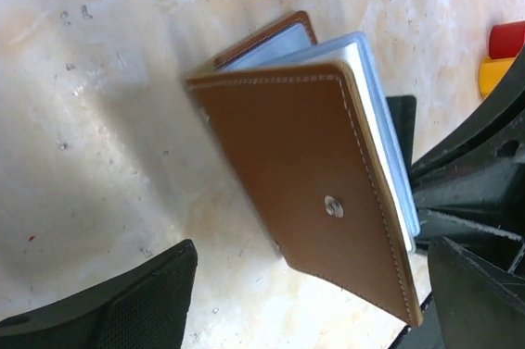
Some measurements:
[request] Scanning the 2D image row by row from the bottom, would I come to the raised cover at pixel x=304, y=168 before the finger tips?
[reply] no
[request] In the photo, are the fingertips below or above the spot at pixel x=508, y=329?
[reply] above
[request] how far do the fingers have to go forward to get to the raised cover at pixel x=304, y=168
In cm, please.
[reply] 1.7cm
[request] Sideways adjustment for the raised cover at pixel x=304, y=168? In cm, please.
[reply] left 0.4cm
